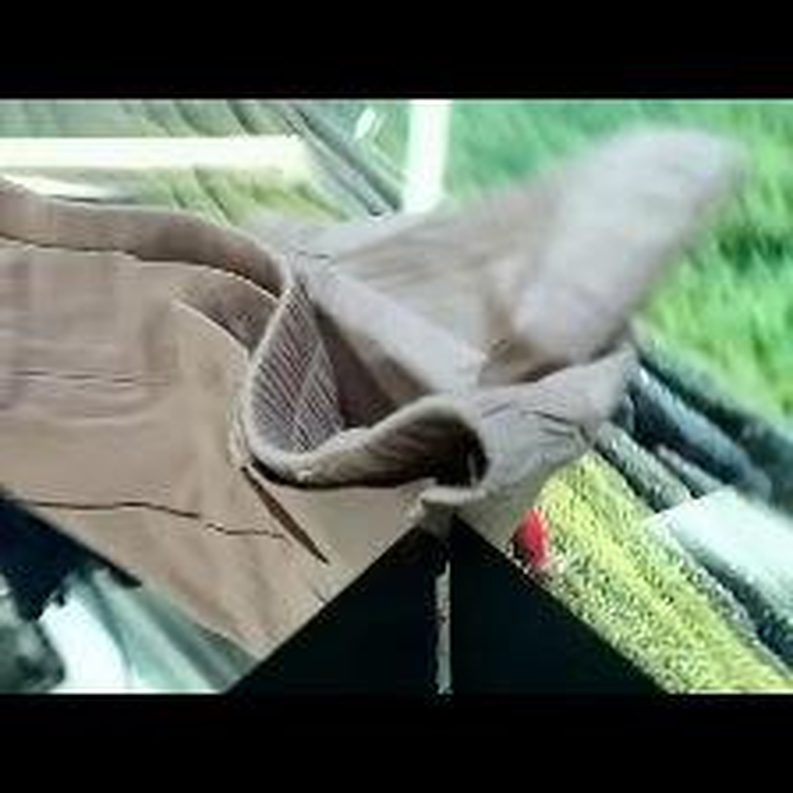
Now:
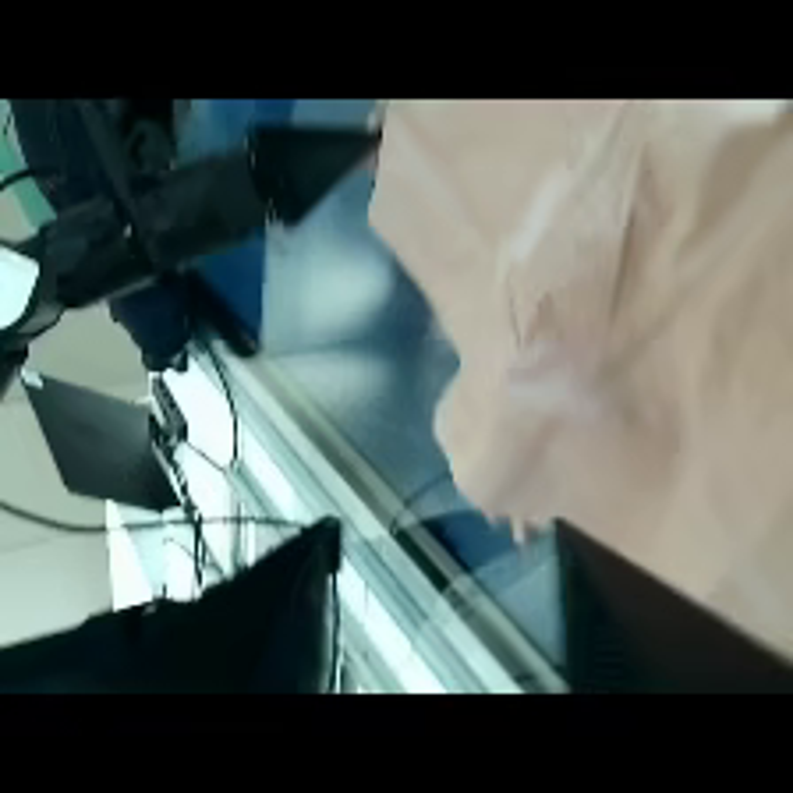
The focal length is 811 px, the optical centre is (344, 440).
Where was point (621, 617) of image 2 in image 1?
on the gripper
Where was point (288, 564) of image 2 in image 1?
on the gripper
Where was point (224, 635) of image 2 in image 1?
on the gripper
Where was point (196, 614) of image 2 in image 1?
on the gripper
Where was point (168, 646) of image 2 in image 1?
on the gripper
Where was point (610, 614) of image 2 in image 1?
on the gripper
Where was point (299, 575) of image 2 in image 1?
on the gripper
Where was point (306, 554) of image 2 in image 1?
on the gripper
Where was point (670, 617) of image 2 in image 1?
on the gripper
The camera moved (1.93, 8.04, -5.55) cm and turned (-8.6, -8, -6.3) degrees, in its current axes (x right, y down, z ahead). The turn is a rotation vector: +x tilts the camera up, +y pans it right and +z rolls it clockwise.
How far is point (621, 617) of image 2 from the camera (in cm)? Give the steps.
Match in image 1: it moves with the camera, so can't triangulate
Depth by eye ≈ 12.0 cm
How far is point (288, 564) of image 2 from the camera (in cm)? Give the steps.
Match in image 1: it moves with the camera, so can't triangulate
Depth by eye ≈ 13.8 cm
